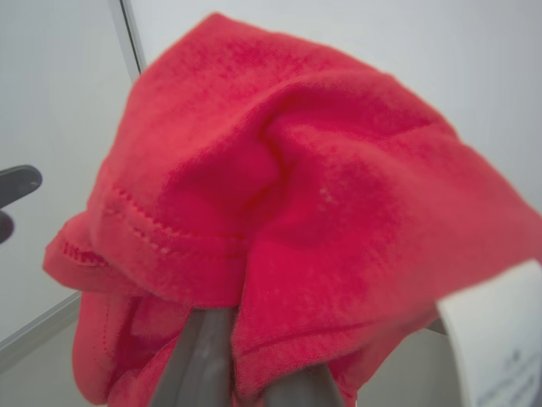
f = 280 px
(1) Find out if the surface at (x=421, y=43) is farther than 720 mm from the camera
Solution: no
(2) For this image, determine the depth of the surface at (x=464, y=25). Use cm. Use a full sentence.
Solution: In this image, the depth of the surface at (x=464, y=25) is roughly 38 cm.
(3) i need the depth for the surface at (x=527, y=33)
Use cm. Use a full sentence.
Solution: The depth of the surface at (x=527, y=33) is 34 cm.
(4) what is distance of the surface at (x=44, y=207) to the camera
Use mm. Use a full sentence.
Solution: The surface at (x=44, y=207) has a depth from the camera of 572 mm.
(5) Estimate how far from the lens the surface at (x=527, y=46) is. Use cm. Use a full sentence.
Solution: The surface at (x=527, y=46) sits 35 cm from the camera.
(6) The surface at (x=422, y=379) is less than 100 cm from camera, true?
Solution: yes
